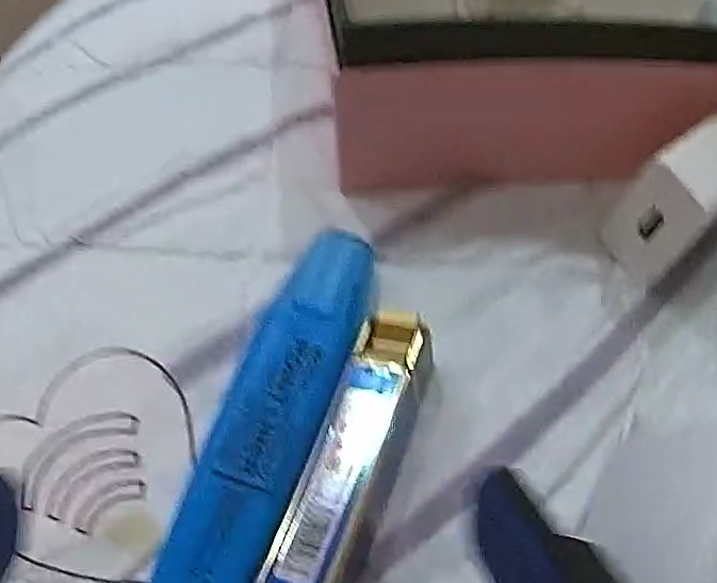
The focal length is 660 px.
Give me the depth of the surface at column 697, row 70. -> About 171 mm.
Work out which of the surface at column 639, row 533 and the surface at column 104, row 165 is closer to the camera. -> The surface at column 639, row 533.
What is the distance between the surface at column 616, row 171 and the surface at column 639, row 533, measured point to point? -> About 126 mm.
